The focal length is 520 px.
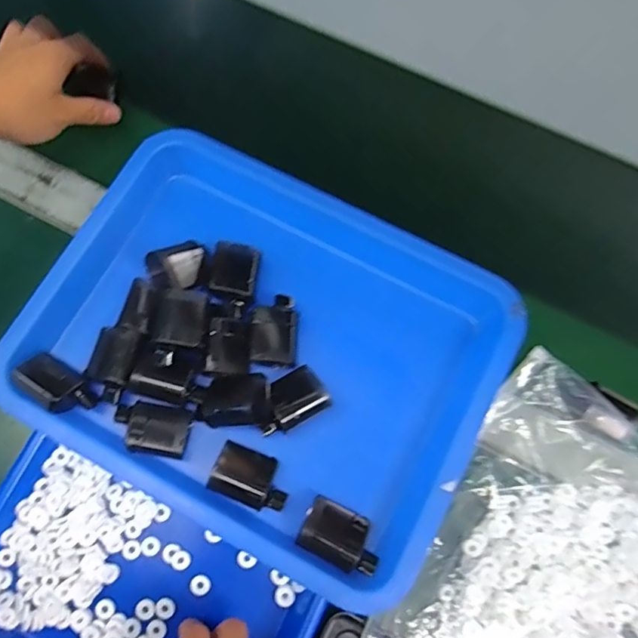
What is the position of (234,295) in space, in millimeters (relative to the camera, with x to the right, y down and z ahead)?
(-66, -16, 394)

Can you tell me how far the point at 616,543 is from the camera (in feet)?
1.32

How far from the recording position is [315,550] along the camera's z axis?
0.34m

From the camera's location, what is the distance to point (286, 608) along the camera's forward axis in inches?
14.10

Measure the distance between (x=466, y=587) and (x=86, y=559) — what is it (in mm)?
281

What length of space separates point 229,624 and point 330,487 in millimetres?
119

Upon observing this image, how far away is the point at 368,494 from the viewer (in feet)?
1.24

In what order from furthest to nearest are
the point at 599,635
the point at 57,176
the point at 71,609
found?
the point at 57,176 → the point at 599,635 → the point at 71,609

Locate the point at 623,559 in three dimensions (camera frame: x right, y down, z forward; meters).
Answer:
(0.221, 0.179, 0.393)

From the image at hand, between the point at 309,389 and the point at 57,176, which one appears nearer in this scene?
the point at 309,389

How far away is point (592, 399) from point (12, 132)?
1.616 ft

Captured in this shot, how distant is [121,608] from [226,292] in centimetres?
24.8

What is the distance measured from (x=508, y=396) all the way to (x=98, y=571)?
34.3 cm

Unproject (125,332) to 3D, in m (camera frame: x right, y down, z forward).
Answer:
(-0.145, 0.011, 0.371)

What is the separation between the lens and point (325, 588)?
334mm

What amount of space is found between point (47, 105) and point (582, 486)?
20.34 inches

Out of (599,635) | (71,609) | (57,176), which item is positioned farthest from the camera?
(57,176)

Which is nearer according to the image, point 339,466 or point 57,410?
point 57,410

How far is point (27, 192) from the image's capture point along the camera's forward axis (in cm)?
46.2

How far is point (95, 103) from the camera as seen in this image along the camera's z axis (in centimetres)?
44.7

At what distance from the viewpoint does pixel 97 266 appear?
0.40 m

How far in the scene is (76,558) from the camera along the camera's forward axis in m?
0.35
